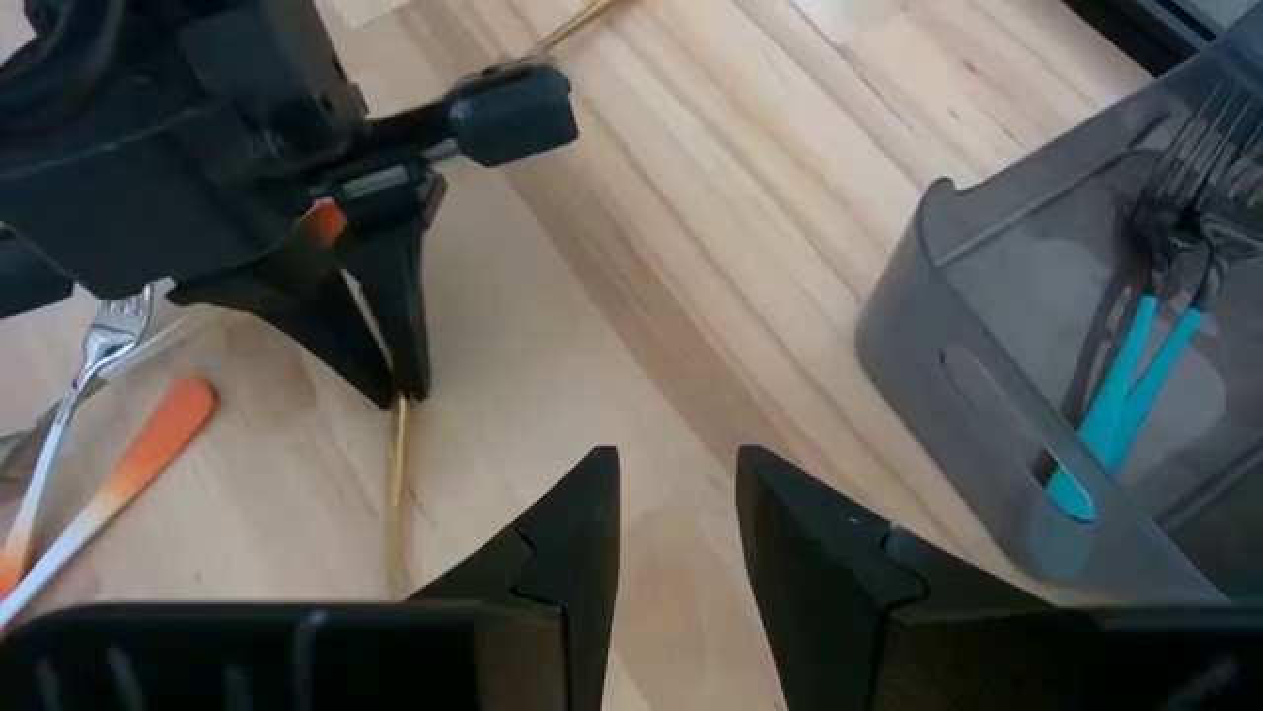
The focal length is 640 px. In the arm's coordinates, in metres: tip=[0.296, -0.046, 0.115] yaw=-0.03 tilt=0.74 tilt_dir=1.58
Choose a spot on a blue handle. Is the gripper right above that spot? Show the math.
Blue handle: at (1098, 427)
Spot straight below the gripper: (670, 542)
Gap right in the picture ≈ 0.151 m
Gap up in the picture ≈ 0.038 m
Picture right, in the arm's axes = (cos(yaw), sin(yaw)) = (cos(-0.03), sin(-0.03)) = (1.000, -0.030)
Picture up, in the arm's axes = (-sin(yaw), cos(yaw)) = (0.030, 1.000)
Move = gap right × picture right + gap up × picture up = 0.151 × (1.000, -0.030) + 0.038 × (0.030, 1.000) = (0.152, 0.033) m
New position = tip + move = (0.296, -0.046) + (0.152, 0.033) = (0.448, -0.013) m
Distance to move = √(0.152² + 0.033²) = 0.156 m
Lined up (within 0.02 m)? 0.156 ≥ 0.02, so no
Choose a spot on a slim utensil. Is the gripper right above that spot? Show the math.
Slim utensil: at (186, 407)
Spot straight below the gripper: (670, 542)
Gap right in the picture ≈ -0.185 m
Gap up in the picture ≈ 0.049 m
Picture right, in the arm's axes = (cos(yaw), sin(yaw)) = (cos(-0.03), sin(-0.03)) = (1.000, -0.030)
Picture up, in the arm's axes = (-sin(yaw), cos(yaw)) = (0.030, 1.000)
Move = gap right × picture right + gap up × picture up = -0.185 × (1.000, -0.030) + 0.049 × (0.030, 1.000) = (-0.184, 0.055) m
New position = tip + move = (0.296, -0.046) + (-0.184, 0.055) = (0.112, 0.009) m
Distance to move = √((-0.184)² + 0.055²) = 0.192 m
Lined up (within 0.02 m)? 0.192 ≥ 0.02, so no
